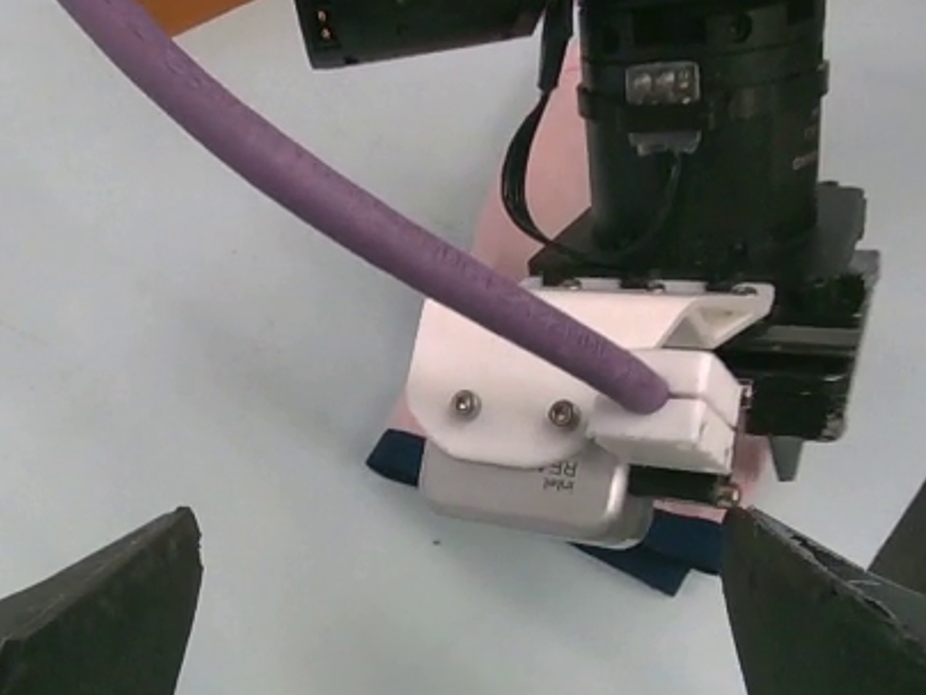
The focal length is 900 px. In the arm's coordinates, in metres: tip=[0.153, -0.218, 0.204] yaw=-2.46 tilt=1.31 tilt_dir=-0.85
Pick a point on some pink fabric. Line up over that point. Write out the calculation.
Pink fabric: at (560, 161)
Spot straight below the gripper: (547, 681)
Error right in the picture: about 0.016 m
Error up in the picture: about 0.228 m
Picture right, in the arm's axes = (cos(yaw), sin(yaw)) = (cos(-2.46), sin(-2.46)) = (-0.777, -0.630)
Picture up, in the arm's axes = (-sin(yaw), cos(yaw)) = (0.630, -0.777)
Move = error right * picture right + error up * picture up = 0.016 * (-0.777, -0.630) + 0.228 * (0.630, -0.777) = (0.131, -0.187) m
Goal = tip + move = (0.153, -0.218) + (0.131, -0.187) = (0.284, -0.405) m
Distance to move = sqrt(0.131^2 + (-0.187)^2) = 0.228 m
Lined up already (within 0.02 m)? 0.228 >= 0.02, so no
